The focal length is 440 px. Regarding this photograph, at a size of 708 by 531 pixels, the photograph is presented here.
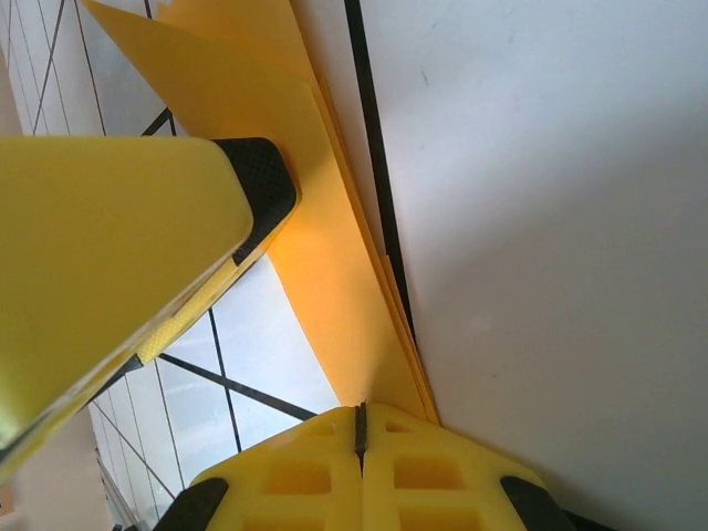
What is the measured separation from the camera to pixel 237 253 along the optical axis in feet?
0.303

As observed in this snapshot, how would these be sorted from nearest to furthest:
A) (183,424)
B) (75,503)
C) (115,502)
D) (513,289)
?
(513,289), (183,424), (115,502), (75,503)

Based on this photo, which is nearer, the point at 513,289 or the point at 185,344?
the point at 513,289

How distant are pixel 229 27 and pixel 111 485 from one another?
612 mm

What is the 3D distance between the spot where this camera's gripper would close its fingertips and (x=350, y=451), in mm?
24

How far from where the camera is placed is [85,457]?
60.6 cm

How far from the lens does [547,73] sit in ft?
0.180

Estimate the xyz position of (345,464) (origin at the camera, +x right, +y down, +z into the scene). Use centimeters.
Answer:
(-0.1, 3.0, 6.7)

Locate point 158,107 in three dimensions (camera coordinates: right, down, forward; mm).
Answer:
(-72, -60, 161)

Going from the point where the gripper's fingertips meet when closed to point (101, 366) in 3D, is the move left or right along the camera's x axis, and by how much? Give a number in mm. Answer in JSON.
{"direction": "left", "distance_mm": 34}

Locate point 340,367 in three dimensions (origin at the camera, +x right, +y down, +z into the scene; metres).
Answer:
(-0.003, 0.022, 0.099)

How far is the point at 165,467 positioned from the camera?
277 millimetres

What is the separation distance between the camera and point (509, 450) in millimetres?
71

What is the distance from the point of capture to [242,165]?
8.6 cm

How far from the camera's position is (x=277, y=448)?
0.235 ft

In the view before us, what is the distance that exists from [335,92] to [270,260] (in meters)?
0.046

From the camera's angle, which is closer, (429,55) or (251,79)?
(429,55)

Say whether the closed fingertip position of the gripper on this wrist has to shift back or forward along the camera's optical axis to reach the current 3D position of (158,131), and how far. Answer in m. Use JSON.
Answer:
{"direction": "forward", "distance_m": 0.073}

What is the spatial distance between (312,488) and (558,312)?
0.048m

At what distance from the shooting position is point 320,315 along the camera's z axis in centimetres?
10.1

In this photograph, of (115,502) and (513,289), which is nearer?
(513,289)

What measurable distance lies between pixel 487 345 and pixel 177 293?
0.047 meters

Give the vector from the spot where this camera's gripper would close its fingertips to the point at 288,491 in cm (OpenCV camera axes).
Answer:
(-1.3, 0.2, -2.1)

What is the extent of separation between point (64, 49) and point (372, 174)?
11.02 inches

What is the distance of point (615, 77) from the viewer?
0.049m

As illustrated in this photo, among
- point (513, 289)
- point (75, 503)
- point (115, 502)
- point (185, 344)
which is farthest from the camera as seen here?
point (75, 503)

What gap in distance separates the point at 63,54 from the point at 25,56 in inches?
6.78
